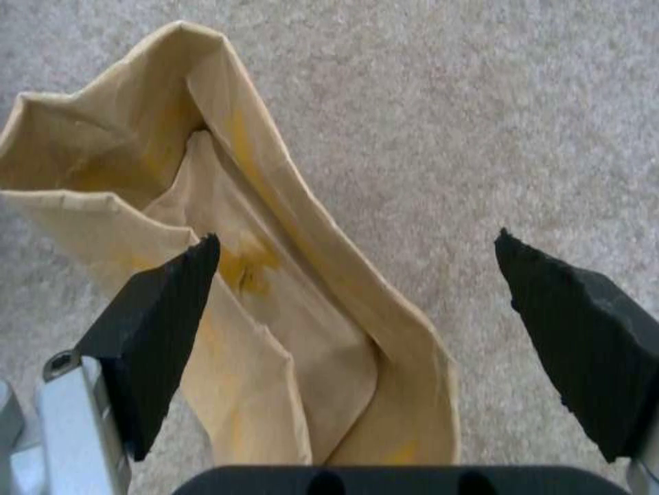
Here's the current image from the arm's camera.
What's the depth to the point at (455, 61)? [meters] 0.211 meters
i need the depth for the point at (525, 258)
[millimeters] 108 millimeters
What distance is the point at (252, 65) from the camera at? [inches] 8.2 inches
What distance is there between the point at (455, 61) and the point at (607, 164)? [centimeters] 10.6 centimeters
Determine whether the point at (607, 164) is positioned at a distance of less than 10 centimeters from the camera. No
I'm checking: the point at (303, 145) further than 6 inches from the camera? Yes
